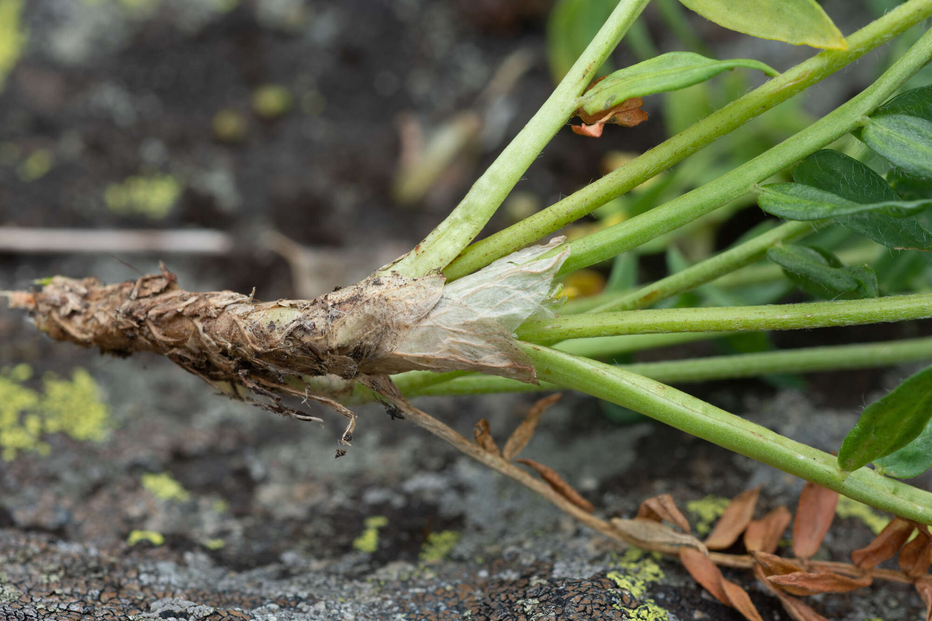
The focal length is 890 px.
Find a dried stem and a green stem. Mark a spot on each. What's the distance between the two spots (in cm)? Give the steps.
Dried stem: at (606, 526), depth ≈ 7.7 cm
Green stem: at (708, 269), depth ≈ 7.9 cm
Difference across the image ≈ 2.4 cm
Depth difference = 7.9 - 7.7 = 0.2 cm
Straight-line distance = sqrt(difference across the image^2 + depth difference^2) = sqrt(2.4^2 + 0.2^2) = 2.4 cm
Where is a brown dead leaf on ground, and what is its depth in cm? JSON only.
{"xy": [818, 582], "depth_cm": 7.0}
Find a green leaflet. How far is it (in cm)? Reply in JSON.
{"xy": [659, 78], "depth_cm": 6.8}
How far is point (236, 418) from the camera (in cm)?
10.5
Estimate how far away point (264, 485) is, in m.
0.096
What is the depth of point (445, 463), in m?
0.098
